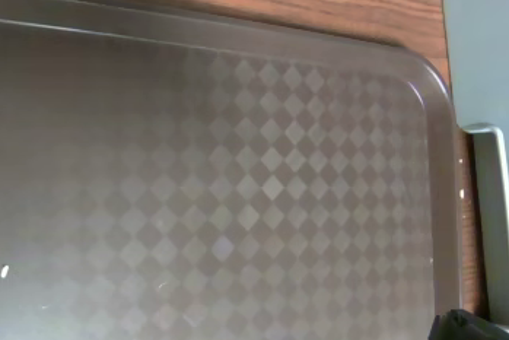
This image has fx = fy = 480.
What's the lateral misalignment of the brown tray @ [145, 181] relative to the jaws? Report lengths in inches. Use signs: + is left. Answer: +1.4
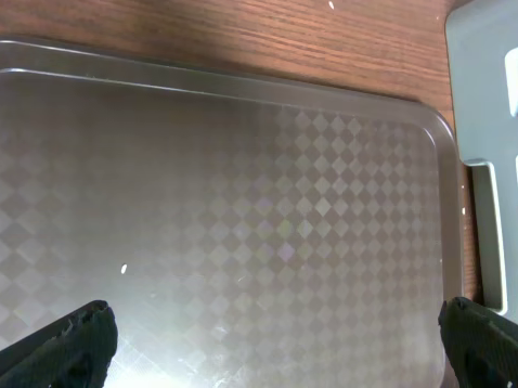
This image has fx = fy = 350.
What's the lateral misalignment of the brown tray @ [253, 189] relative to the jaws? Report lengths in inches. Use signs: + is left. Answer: +0.7
